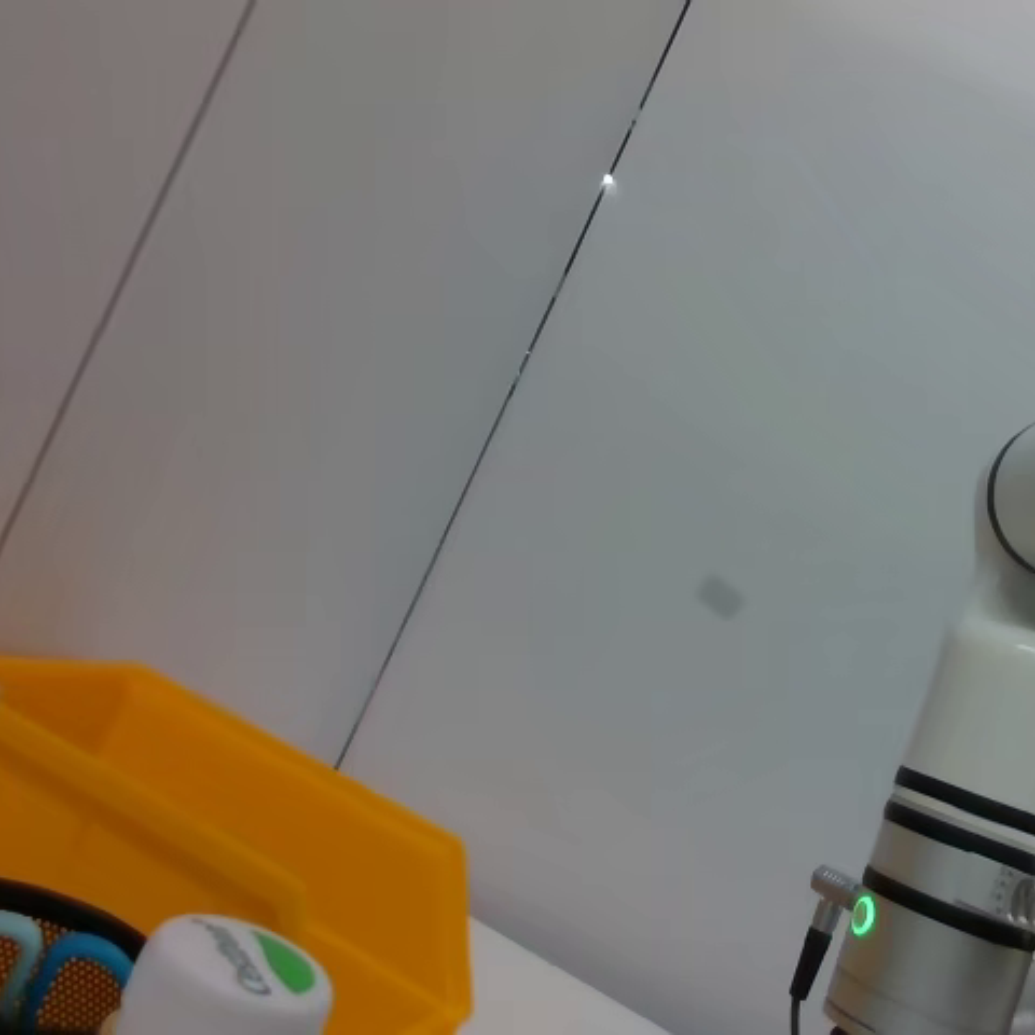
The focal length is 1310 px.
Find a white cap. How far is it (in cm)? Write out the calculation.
Position in the image: (221, 971)
Opposite edges: (132, 974), (326, 974)
Size in the image = 326 − 132 = 194 px
Physical size ≈ 3.1 cm
Depth = focal length × physical size ÷ size in the image = 1310 × 3.1 ÷ 194 = 20.9 cm
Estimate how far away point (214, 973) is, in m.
0.208
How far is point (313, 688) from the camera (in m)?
0.857
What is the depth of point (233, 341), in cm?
62.8
